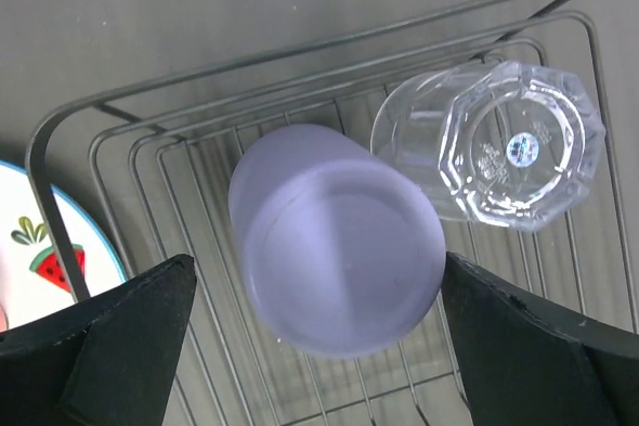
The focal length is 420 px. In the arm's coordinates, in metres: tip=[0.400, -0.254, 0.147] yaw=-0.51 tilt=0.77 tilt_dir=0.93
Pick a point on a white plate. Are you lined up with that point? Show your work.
White plate: pixel (8, 255)
Where the gripper would land if lowered straight down: (315, 264)
Gap right in the picture ~ -0.176 m
Gap up in the picture ~ -0.018 m, ignoring height (the point only appears above the landing spot because of the viewpoint)
Picture right, in the arm's axes = (cos(yaw), sin(yaw)) = (cos(-0.51), sin(-0.51)) = (0.873, -0.488)
Picture up, in the arm's axes = (-sin(yaw), cos(yaw)) = (0.488, 0.873)
Move = gap right * picture right + gap up * picture up = -0.176 * (0.873, -0.488) + (-0.018) * (0.488, 0.873) = (-0.162, 0.070) m
New position = tip + move = (0.400, -0.254) + (-0.162, 0.070) = (0.238, -0.184) m
Length of the move = sqrt((-0.162)**2 + 0.070**2) = 0.176 m
Lined up (within 0.02 m)? 0.176 >= 0.02, so no
